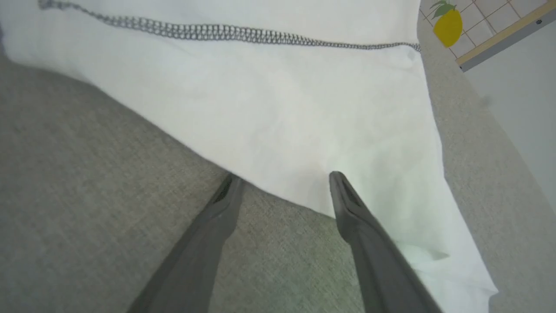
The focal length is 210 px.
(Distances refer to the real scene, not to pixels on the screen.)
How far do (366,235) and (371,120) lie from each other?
3.02 inches

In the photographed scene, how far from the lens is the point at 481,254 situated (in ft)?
0.448

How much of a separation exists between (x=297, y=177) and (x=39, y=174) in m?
0.096

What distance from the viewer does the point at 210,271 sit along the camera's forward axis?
6.7 centimetres

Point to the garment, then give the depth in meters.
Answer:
(278, 95), 0.107 meters

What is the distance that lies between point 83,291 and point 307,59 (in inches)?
5.48

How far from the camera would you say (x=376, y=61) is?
0.141 m

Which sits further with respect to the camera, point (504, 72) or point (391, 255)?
point (504, 72)

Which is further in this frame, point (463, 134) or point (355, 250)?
point (463, 134)

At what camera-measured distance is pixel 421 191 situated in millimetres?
118

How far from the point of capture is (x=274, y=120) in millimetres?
103

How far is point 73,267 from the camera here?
0.220 ft

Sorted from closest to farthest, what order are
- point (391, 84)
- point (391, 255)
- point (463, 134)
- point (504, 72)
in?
point (391, 255), point (391, 84), point (463, 134), point (504, 72)

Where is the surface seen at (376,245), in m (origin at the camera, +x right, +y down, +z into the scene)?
(0.031, 0.028, 0.067)

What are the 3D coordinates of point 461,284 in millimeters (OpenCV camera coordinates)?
(106, 74, 118)

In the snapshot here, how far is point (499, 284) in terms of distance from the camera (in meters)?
0.137

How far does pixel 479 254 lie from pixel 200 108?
0.632ft

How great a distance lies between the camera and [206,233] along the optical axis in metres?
0.067
